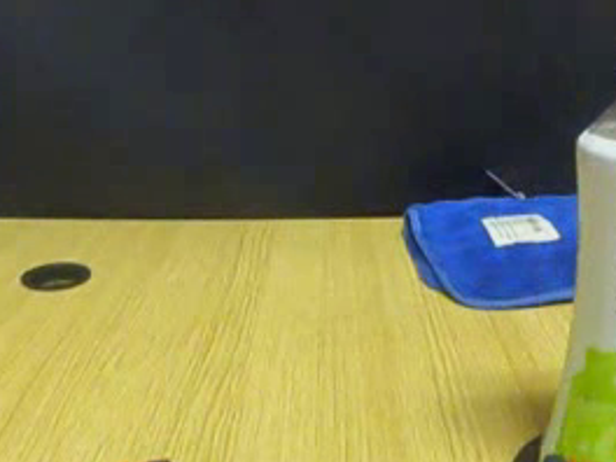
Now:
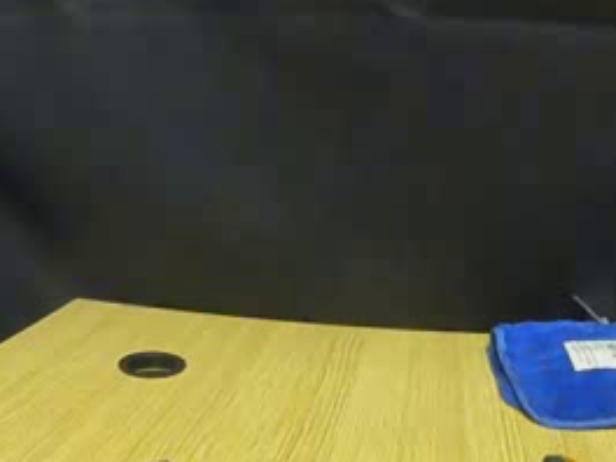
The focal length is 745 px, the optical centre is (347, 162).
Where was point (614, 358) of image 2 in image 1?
[536, 231]
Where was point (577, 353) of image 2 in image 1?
[496, 229]
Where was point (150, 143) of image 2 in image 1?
[34, 47]
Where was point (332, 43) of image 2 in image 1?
out of view
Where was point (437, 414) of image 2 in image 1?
[356, 304]
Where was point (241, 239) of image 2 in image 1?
[136, 139]
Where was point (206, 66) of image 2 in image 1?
out of view
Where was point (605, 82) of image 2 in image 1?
out of view
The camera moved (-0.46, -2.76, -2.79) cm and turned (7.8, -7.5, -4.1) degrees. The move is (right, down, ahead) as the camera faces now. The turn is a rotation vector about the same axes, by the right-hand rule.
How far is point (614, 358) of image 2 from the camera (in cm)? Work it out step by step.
Match in image 1: (536, 231)
Lens distortion: too large to triangulate
Depth ≈ 59.3 cm
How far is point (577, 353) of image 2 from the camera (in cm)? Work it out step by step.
Match in image 1: (496, 229)
Lens distortion: too large to triangulate
Depth ≈ 60.9 cm
